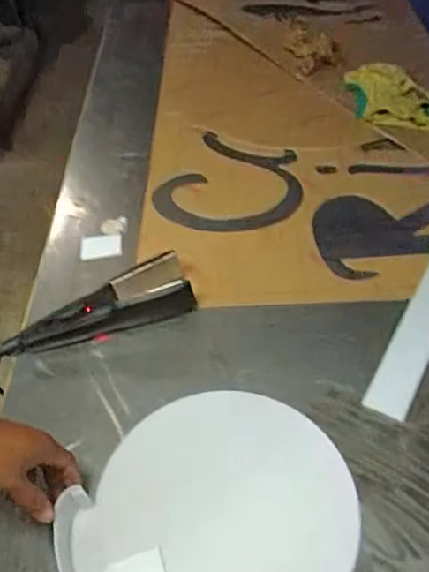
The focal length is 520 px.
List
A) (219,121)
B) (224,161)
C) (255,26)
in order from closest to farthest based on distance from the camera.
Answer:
(224,161)
(219,121)
(255,26)

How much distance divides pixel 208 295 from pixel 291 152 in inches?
16.14

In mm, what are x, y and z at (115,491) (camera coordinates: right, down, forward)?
(-112, 232, 575)

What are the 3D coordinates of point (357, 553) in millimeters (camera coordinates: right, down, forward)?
(144, 270, 516)

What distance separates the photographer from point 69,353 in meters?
0.721

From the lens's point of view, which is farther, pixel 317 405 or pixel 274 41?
pixel 274 41

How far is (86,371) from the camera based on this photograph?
0.695 metres

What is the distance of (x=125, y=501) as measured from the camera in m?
0.569

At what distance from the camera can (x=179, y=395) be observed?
2.166 feet

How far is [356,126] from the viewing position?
1082 mm

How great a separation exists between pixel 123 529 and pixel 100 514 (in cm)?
3.1

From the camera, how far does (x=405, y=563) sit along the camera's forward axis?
0.507m

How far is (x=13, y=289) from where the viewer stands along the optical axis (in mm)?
1974

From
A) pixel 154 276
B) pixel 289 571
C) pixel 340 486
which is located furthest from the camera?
pixel 154 276

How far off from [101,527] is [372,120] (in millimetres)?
908

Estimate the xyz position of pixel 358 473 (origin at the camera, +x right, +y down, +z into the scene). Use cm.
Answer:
(16.1, 20.9, 57.4)

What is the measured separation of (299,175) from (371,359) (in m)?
0.439

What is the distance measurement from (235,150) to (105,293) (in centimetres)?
47.1

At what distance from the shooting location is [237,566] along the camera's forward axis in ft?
1.705

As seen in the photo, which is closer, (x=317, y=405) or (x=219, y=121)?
(x=317, y=405)

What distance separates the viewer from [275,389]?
657 mm

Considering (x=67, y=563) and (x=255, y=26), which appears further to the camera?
(x=255, y=26)

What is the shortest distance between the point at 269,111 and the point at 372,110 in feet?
0.844
